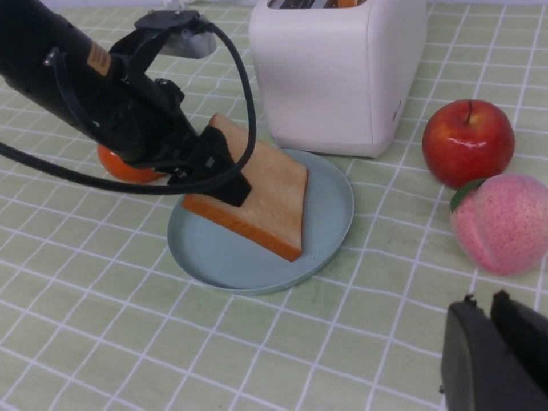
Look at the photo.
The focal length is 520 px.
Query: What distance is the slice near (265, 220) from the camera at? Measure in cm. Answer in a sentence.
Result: From the viewpoint of this photo, the slice near (265, 220) is 47.3 centimetres away.
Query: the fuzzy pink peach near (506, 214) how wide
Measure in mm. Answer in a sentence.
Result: The fuzzy pink peach near (506, 214) is roughly 78 millimetres across.
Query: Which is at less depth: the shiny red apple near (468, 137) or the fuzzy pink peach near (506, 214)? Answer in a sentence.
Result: In the depth comparison of the shiny red apple near (468, 137) and the fuzzy pink peach near (506, 214), the closer one is the fuzzy pink peach.
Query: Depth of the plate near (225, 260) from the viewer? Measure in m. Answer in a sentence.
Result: Relative to the camera, the plate near (225, 260) sits at a depth of 0.503 metres.
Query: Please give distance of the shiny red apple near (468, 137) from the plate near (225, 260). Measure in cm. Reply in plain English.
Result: Straight-line distance, the shiny red apple near (468, 137) to the plate near (225, 260): 25.1 centimetres.
